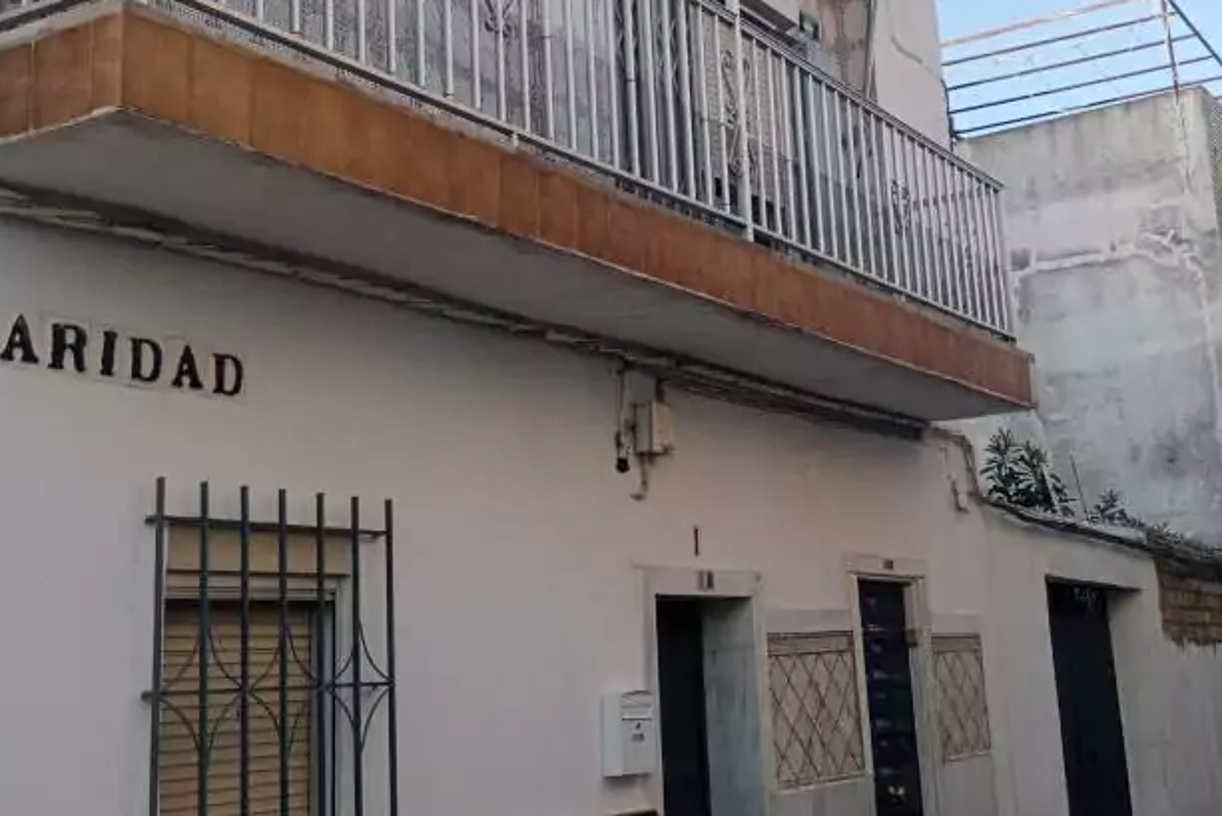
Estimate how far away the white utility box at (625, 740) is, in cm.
653.1
